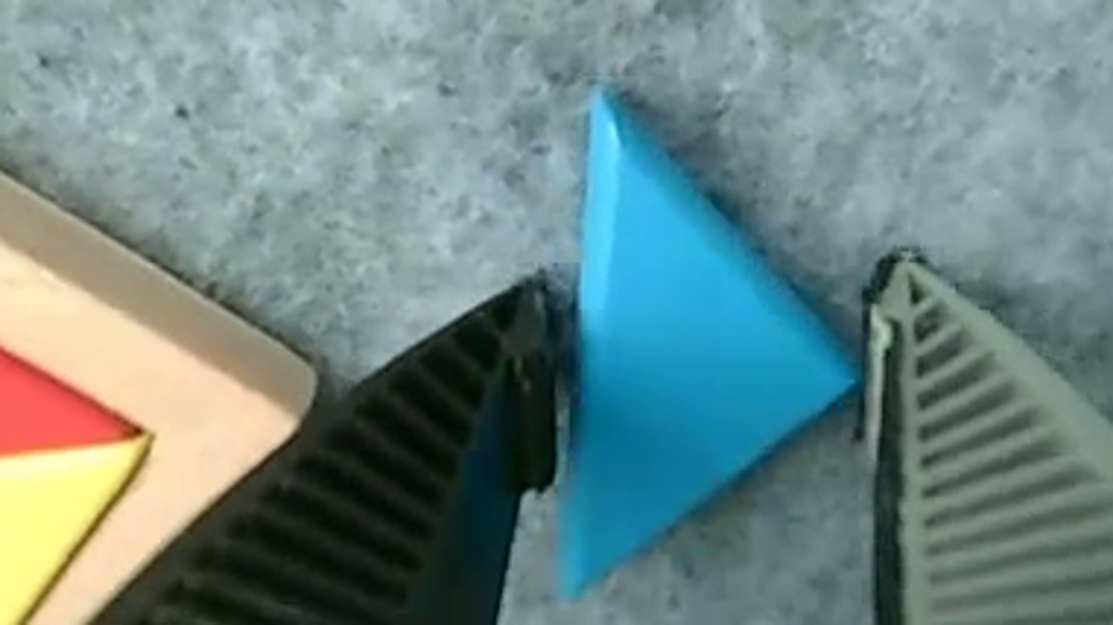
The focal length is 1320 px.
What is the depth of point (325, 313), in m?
0.124
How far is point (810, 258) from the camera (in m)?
0.120
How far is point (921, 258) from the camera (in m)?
0.118
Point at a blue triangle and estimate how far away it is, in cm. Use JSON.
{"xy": [673, 372], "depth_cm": 11.7}
